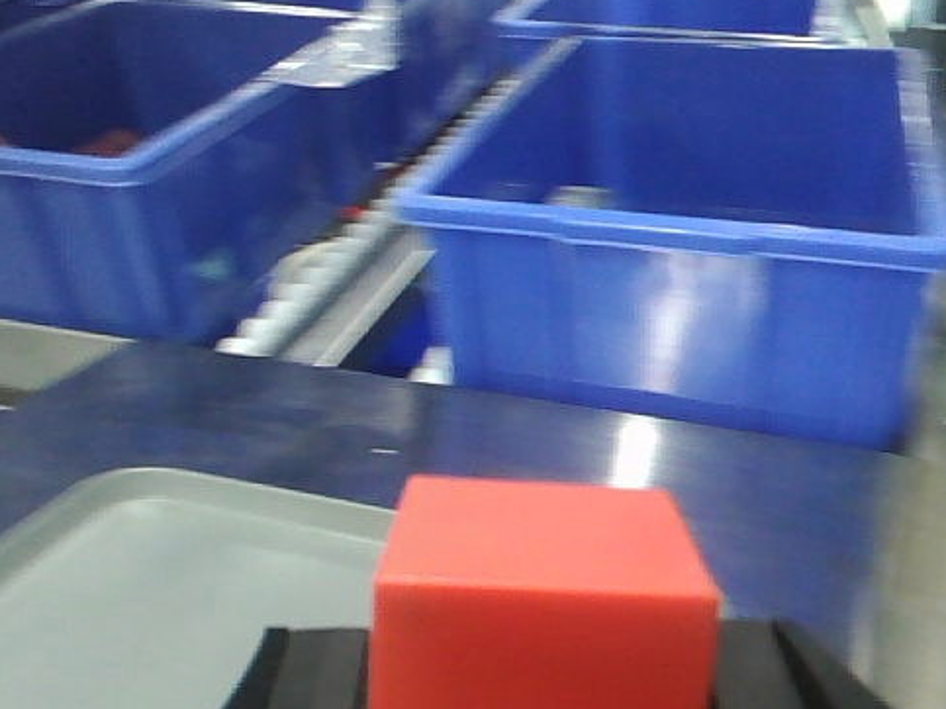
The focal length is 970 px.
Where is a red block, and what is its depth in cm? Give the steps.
Position in the image: (541, 674)
Edge pixels: (371, 673), (709, 690)
Size in pixels = √((709 − 371)² + (690 − 673)²) = 338 px
Real size ≈ 3.4 cm
Depth = focal length × real size / size in pixels = 970 × 3.4 / 338 = 9.8 cm
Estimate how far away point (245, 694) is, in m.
0.099
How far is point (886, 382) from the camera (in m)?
0.618
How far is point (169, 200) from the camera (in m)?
0.736
